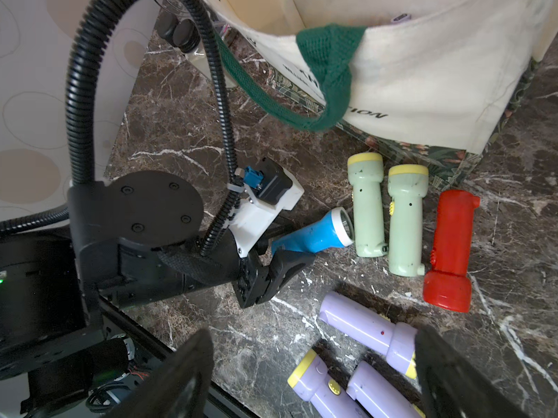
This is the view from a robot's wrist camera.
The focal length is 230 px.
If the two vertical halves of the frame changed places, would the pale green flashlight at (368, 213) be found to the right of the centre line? no
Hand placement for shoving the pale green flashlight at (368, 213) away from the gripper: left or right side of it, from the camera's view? left
